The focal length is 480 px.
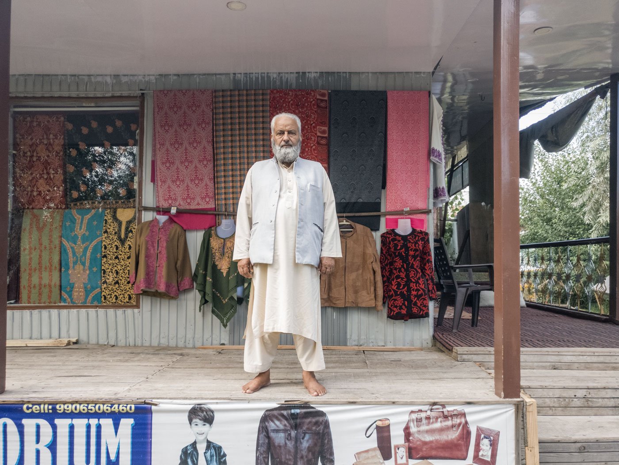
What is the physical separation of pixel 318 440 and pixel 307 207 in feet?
4.49

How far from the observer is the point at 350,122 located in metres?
4.57

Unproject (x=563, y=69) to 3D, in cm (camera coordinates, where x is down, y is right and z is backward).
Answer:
(-173, 269, -504)

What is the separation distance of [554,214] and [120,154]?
18.0m

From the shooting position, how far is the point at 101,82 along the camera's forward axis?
189 inches

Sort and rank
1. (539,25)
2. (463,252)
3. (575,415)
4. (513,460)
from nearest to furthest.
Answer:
1. (513,460)
2. (575,415)
3. (539,25)
4. (463,252)

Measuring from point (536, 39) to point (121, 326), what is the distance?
15.5 feet

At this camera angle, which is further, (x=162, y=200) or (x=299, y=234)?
(x=162, y=200)

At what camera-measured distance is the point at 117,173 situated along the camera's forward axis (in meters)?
4.77

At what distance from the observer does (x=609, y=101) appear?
215 inches

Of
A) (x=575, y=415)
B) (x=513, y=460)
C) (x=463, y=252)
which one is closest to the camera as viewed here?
(x=513, y=460)

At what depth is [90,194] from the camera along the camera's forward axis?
475cm

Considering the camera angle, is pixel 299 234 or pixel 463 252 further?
pixel 463 252

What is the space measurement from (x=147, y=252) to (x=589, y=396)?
3.78 m

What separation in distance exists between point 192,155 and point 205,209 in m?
0.53

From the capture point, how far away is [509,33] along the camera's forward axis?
9.32 feet

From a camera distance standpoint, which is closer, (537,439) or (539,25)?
(537,439)

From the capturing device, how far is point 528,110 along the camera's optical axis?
21.6 feet

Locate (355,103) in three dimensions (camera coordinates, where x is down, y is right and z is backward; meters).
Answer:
(-1.24, 0.44, -4.57)

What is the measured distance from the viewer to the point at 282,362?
3850 millimetres

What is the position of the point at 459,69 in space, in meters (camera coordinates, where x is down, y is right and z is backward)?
(-1.73, 1.59, -5.05)

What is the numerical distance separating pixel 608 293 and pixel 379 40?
4.01 m

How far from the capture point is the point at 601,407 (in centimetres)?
328
